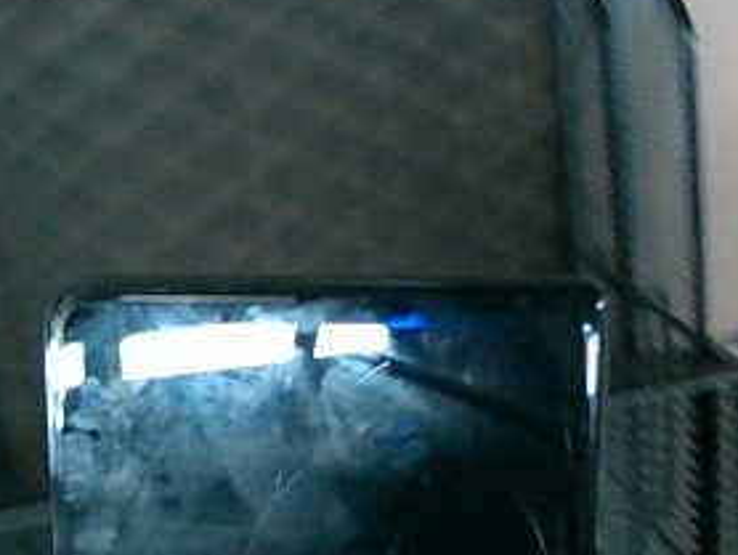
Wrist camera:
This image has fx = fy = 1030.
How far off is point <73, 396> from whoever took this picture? About 0.130 metres.
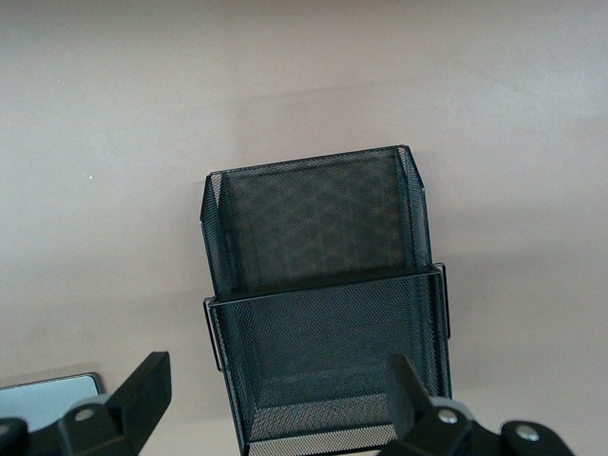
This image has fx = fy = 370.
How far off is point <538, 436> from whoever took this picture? About 0.094 metres.
